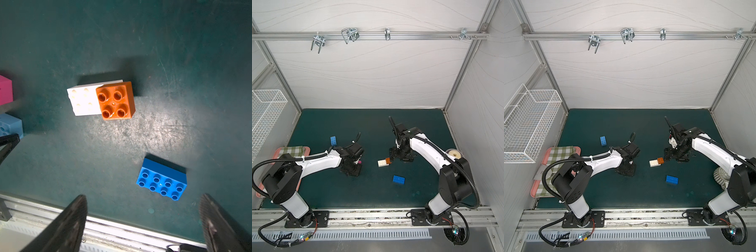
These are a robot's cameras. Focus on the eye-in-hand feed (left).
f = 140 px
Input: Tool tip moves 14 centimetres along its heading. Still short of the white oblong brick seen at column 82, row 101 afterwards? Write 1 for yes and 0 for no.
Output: 0
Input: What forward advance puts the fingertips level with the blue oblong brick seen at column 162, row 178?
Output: About 79 millimetres, forward only.
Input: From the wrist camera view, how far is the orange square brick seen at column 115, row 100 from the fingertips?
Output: Around 86 millimetres, I'd say.
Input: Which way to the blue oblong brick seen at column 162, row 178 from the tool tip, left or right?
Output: Right, that's it.
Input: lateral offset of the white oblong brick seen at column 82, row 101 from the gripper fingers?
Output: Should be 69 millimetres to the left.
